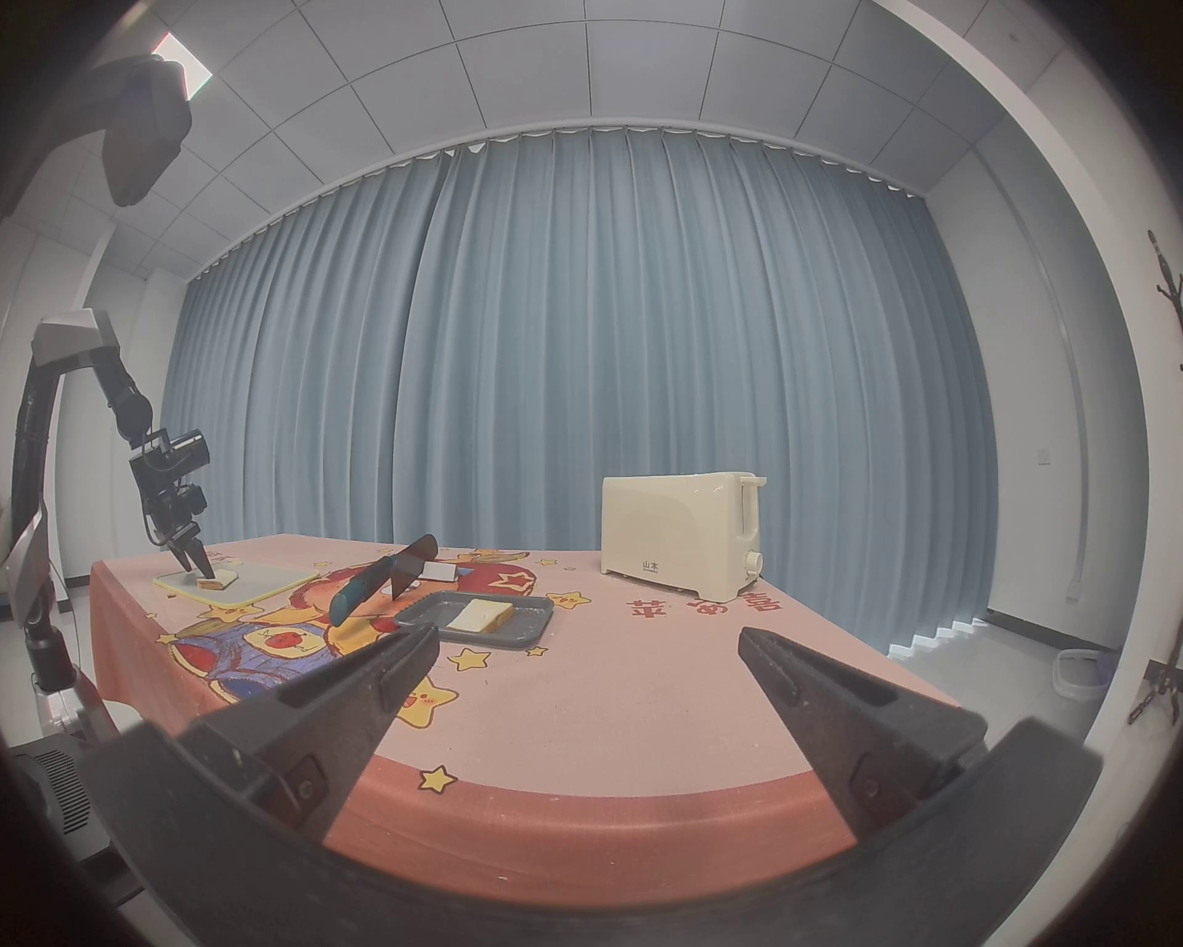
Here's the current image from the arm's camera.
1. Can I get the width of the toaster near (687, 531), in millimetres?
roughly 147 mm
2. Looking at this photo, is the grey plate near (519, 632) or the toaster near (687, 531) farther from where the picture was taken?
The more distant is the toaster.
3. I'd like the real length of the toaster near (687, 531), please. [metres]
Around 0.235 m long.
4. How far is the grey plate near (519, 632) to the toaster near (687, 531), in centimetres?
Around 23.3 cm, point to point.
